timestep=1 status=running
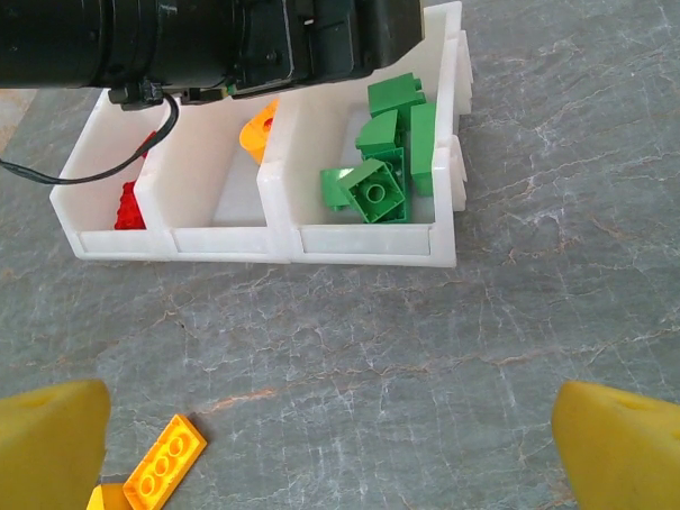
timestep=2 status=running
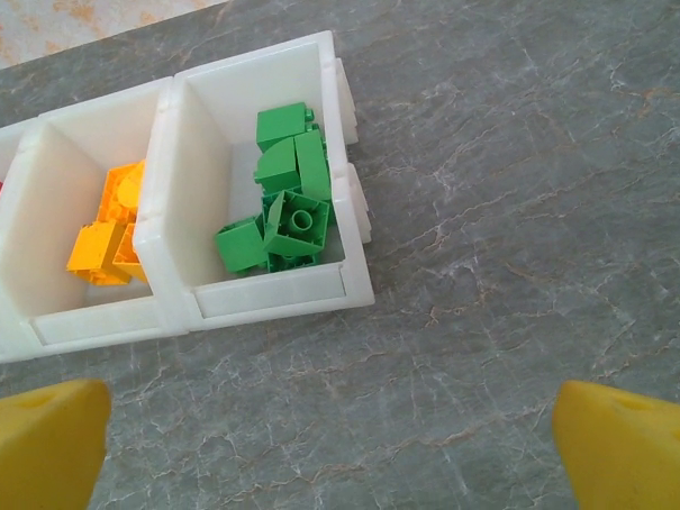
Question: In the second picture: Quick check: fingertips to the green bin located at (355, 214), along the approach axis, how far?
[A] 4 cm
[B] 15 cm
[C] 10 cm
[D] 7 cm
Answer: B

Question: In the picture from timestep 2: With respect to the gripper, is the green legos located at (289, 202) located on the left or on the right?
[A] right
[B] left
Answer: B

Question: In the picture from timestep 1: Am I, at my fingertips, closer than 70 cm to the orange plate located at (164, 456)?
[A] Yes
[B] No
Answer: A

